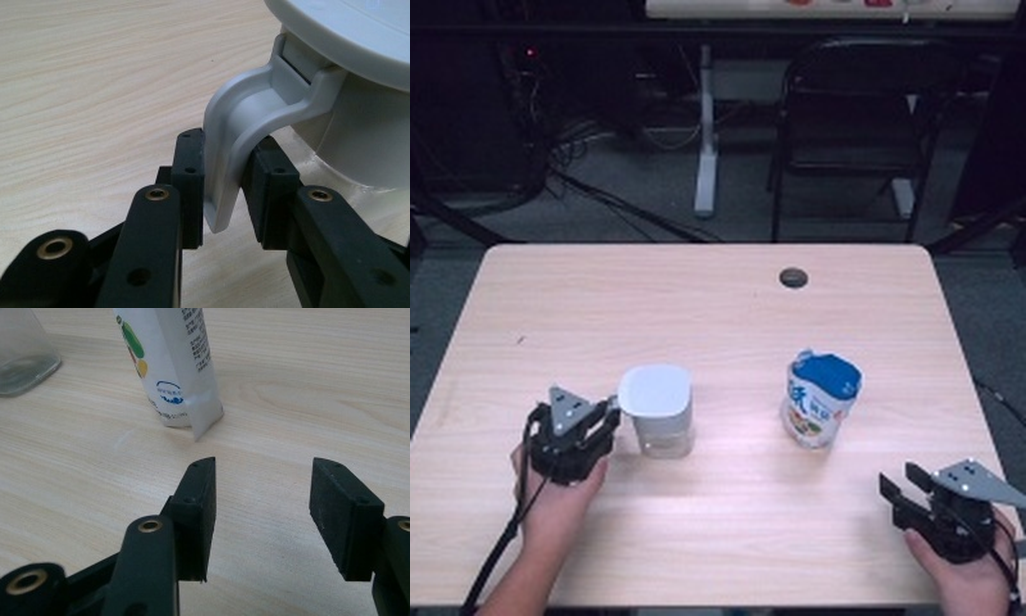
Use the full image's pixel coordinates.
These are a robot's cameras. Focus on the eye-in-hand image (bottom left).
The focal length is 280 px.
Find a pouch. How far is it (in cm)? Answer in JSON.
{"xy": [170, 366], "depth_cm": 14.9}
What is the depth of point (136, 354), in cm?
16.0
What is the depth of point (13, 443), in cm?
21.0
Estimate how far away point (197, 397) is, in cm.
17.5
